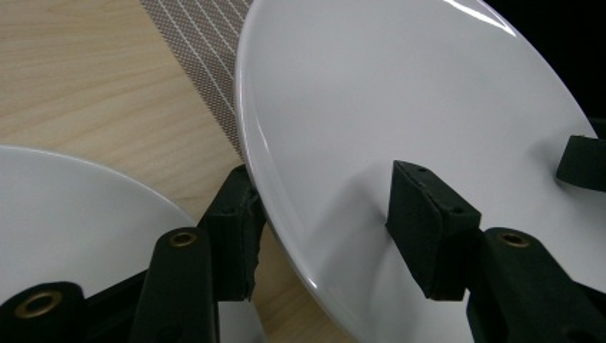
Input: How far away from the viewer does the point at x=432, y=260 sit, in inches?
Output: 3 inches
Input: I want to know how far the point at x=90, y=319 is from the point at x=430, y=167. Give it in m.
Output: 0.12 metres
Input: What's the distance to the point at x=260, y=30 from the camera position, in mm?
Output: 97 millimetres
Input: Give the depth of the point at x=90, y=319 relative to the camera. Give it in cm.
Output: 6 centimetres
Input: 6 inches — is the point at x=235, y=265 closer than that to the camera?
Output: yes
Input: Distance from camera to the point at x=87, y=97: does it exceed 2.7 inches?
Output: yes
